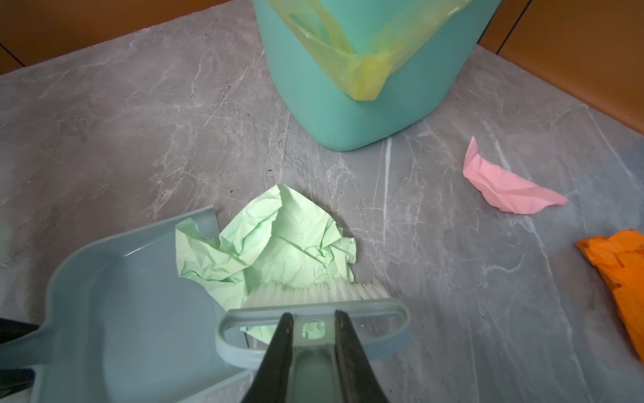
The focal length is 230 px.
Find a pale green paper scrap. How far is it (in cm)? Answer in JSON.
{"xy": [282, 242], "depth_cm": 18.6}
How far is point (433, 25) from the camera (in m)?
0.134
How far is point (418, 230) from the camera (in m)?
0.206
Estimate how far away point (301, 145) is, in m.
0.256
